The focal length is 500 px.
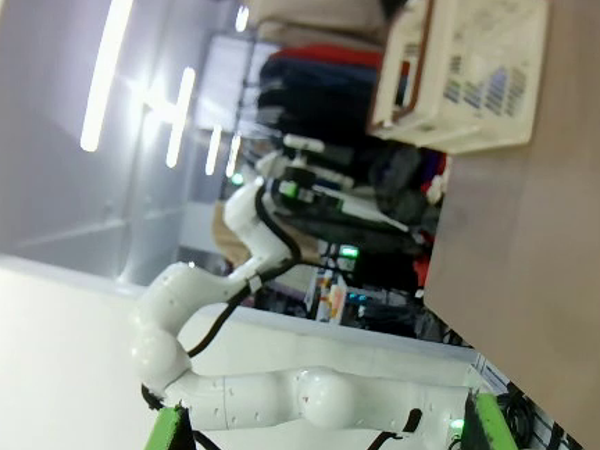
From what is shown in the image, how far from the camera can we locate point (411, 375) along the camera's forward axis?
1667 millimetres

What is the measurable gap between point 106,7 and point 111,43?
211 millimetres

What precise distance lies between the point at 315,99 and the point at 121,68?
1.605 metres

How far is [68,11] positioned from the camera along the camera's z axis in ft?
6.997

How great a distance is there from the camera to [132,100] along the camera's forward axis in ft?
9.876

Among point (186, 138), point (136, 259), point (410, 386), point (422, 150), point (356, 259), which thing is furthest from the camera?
point (186, 138)

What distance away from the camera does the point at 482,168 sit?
35.45 inches

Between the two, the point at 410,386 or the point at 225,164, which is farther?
the point at 225,164

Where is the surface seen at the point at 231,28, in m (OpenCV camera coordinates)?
(-0.562, -1.597, 3.882)

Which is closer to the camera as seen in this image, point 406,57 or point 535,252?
point 535,252

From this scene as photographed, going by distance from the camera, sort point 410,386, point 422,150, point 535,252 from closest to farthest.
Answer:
point 535,252, point 410,386, point 422,150

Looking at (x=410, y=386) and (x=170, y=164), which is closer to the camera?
(x=410, y=386)

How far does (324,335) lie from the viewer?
1.676 metres

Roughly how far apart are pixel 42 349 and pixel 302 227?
40.62 inches

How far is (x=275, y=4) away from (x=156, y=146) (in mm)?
1753

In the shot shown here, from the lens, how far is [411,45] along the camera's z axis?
95.7cm

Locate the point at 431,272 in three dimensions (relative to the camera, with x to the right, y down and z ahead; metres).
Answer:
(0.282, 0.102, 1.057)

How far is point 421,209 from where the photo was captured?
5.416 ft

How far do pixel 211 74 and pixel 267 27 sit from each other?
1.972 meters

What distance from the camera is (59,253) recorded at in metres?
2.385

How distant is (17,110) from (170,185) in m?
2.047

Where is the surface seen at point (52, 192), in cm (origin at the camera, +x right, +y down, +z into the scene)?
(-121.0, -17.0, 227.0)

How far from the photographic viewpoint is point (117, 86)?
2.785 meters
